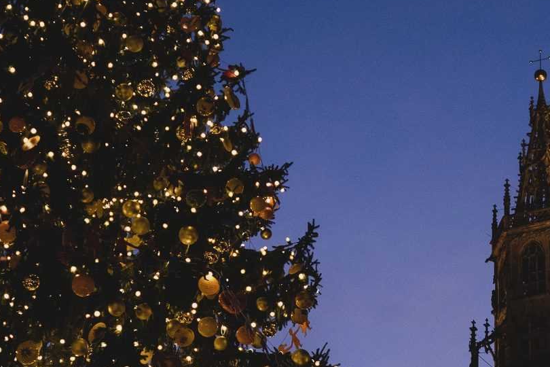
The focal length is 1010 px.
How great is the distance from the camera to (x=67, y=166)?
31.9ft

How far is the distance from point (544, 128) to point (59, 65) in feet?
138

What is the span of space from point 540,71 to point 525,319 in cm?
1612

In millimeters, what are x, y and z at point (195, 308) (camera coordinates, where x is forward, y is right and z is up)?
(9461, -740, -1160)

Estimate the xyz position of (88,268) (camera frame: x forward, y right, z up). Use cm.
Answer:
(923, -168, -77)

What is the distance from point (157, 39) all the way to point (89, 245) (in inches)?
109

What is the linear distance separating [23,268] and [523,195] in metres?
39.0

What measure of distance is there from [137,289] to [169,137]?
1750 millimetres

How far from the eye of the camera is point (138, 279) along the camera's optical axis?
9.62 metres

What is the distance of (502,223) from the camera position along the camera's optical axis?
44.2 m

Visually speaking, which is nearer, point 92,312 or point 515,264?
point 92,312

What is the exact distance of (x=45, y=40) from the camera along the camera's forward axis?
10.4m

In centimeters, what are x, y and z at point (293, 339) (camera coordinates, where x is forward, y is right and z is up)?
(1052, 20, -162)

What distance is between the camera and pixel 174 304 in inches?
374

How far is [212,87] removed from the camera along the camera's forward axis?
433 inches

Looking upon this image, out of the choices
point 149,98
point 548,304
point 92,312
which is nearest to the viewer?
point 92,312

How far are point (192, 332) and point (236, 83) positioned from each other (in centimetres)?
340

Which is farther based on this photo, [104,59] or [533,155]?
[533,155]

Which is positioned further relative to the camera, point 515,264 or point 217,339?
point 515,264

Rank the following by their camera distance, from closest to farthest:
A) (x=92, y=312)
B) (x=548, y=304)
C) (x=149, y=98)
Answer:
(x=92, y=312) → (x=149, y=98) → (x=548, y=304)

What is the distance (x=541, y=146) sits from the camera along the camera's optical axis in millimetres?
48011

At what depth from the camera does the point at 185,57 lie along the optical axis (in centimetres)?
1098

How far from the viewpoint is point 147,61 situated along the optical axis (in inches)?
426
